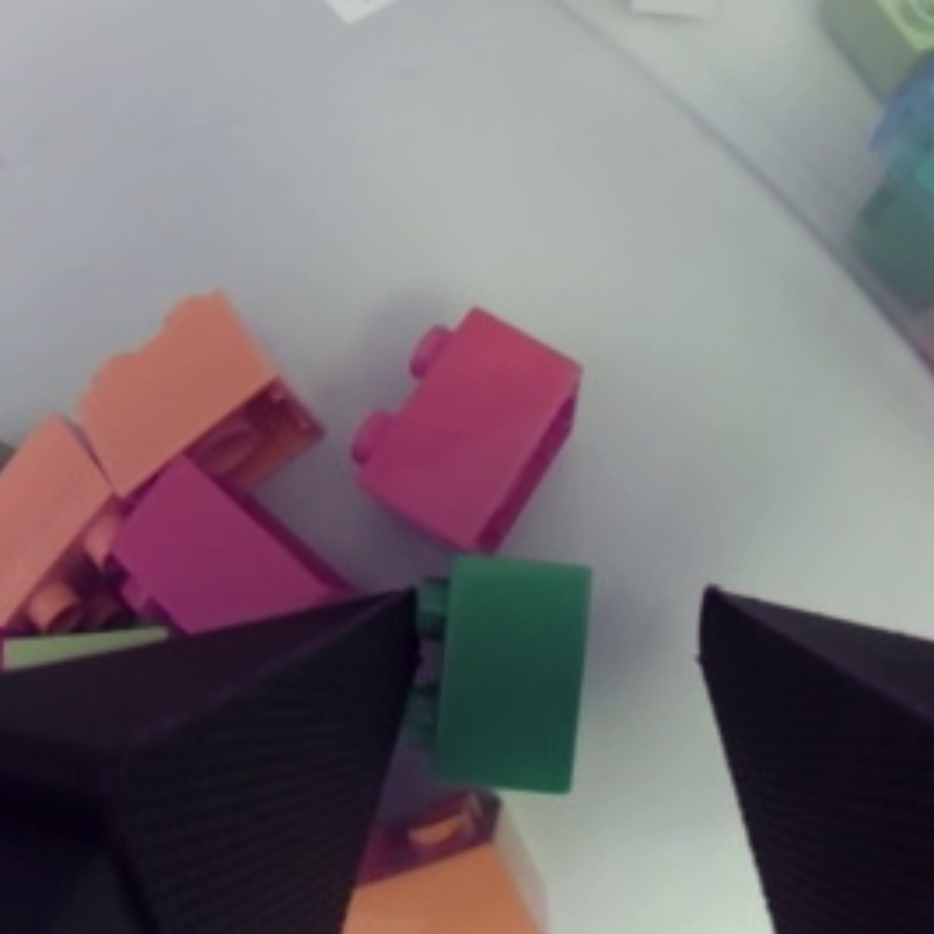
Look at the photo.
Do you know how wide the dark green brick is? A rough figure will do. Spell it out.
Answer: two centimetres
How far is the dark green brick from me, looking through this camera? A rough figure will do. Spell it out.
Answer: ten centimetres
